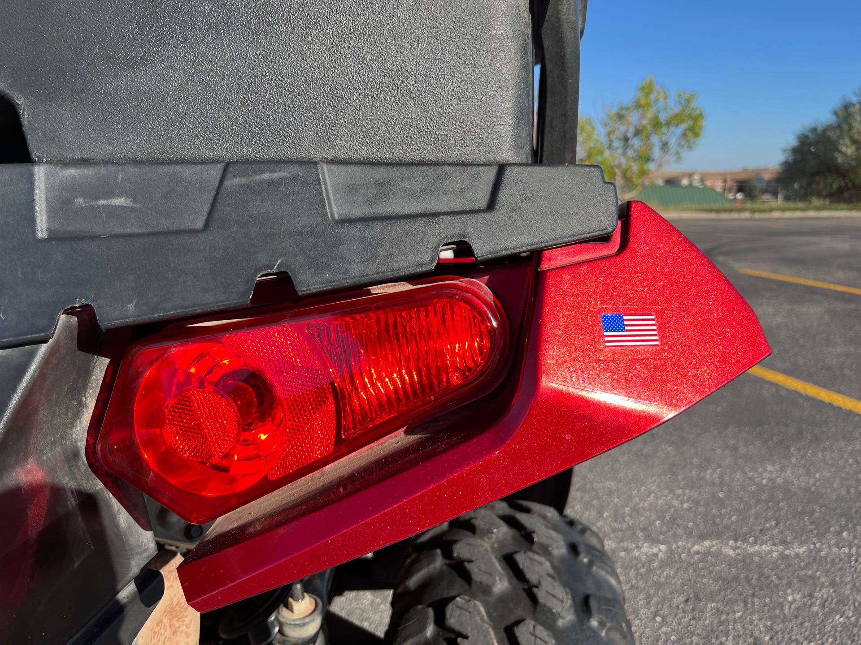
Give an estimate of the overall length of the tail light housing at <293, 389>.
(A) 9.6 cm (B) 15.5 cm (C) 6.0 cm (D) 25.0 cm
(D) 25.0 cm
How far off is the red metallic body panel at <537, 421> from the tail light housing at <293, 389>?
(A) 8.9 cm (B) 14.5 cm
(B) 14.5 cm
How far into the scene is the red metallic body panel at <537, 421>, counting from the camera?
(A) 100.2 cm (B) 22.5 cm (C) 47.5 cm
(C) 47.5 cm
